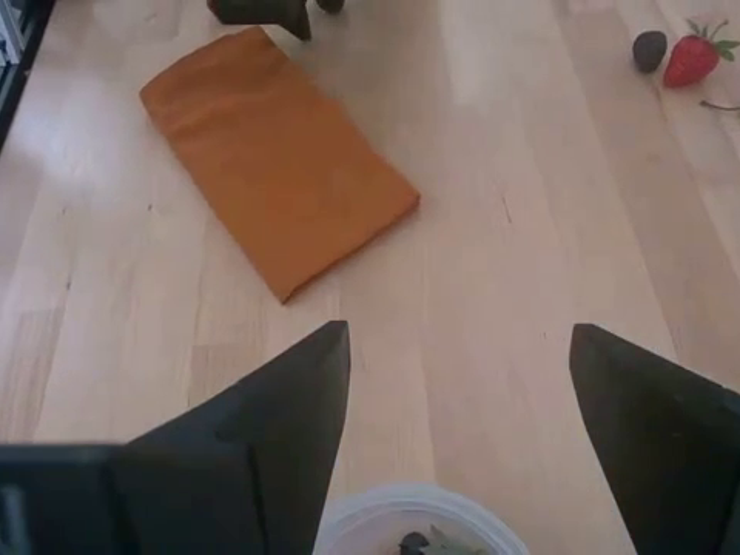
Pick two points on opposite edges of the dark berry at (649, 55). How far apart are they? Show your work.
True size ≈ 2.9 cm
Opposite edges: (649, 31), (649, 73)
Size in pixels = 73 - 31 = 42 px
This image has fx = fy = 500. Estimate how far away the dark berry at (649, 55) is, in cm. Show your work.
Depth = focal length · true size / size in pixels = 500 · 2.9 / 42 = 34.5 cm
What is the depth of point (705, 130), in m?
0.34
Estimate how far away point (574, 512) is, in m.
0.24
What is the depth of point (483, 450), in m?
0.26
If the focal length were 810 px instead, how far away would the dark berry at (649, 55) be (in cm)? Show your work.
Depth = focal length · true size / size in pixels = 810 · 2.9 / 42 = 55.9 cm
